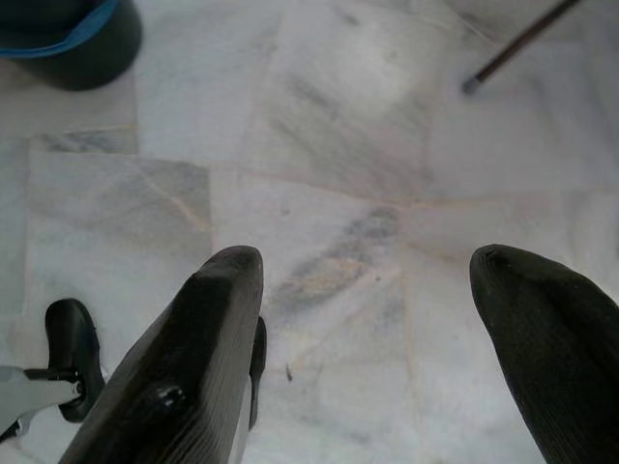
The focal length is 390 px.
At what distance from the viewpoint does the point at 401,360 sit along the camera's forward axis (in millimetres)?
675

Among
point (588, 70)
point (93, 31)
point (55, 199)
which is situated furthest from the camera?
point (588, 70)

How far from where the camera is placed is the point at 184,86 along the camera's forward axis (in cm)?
74.0

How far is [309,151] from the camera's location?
0.727m

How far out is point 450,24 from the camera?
0.822 m

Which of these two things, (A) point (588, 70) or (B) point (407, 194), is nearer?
(B) point (407, 194)

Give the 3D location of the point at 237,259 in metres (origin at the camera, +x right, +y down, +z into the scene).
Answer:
(-0.015, 0.006, 0.084)

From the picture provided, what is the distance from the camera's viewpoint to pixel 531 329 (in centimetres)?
7.3

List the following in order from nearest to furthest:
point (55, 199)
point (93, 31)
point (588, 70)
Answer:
point (93, 31)
point (55, 199)
point (588, 70)

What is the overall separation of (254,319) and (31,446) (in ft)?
2.576

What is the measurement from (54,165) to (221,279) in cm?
79.4

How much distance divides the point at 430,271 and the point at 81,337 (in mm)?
597

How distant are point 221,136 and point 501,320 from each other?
0.698 m

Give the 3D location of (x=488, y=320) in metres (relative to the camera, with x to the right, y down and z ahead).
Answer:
(0.043, 0.021, 0.093)

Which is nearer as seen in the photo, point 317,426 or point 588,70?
point 317,426

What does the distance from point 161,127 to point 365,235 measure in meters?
0.425

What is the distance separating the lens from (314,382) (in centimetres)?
66.3

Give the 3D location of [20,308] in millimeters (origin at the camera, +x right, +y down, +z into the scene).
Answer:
(-499, 136, 680)

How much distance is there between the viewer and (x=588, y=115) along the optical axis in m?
0.854

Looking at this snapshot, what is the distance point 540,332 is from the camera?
2.78 inches

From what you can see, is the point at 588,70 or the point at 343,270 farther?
the point at 588,70

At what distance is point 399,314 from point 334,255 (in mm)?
154

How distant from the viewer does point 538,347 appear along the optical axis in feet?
0.234
